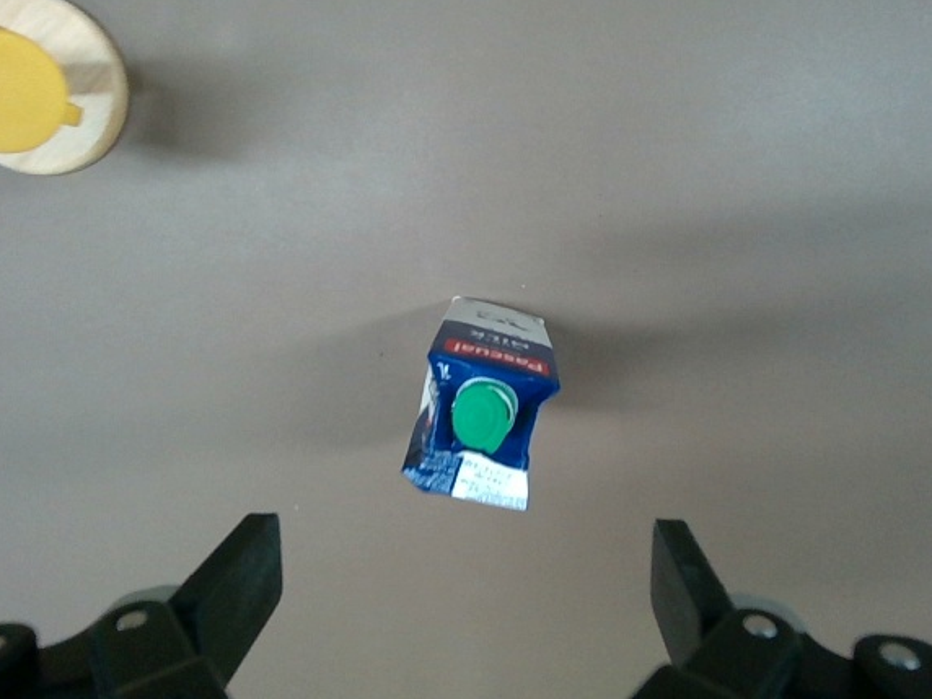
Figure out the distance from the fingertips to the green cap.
151mm
